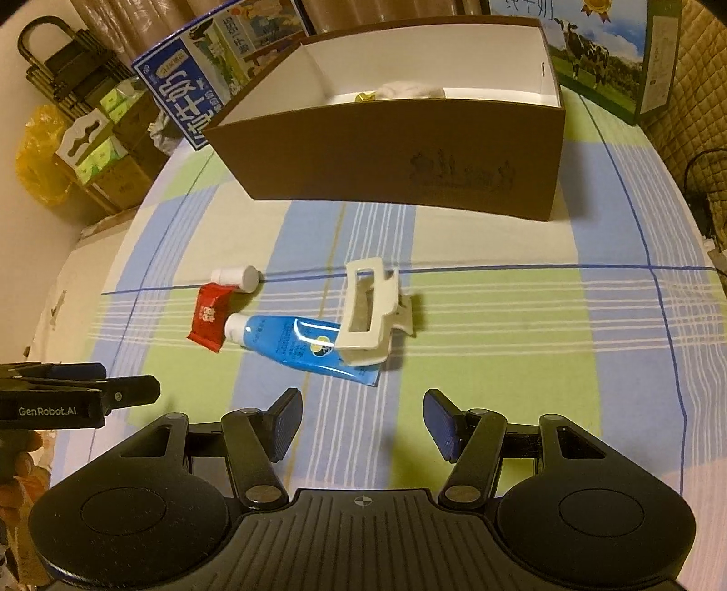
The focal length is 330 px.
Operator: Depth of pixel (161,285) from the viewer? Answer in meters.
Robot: 0.386 meters from the camera.
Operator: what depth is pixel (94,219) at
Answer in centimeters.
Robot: The depth is 123.4 centimeters.
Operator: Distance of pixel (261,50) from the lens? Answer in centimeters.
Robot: Around 41.5 centimeters.
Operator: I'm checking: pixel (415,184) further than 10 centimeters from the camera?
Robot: Yes
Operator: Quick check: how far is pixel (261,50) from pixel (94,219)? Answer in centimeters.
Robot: They're about 141.4 centimeters apart.
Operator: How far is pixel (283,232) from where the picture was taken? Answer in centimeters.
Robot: Close to 35.3 centimeters.
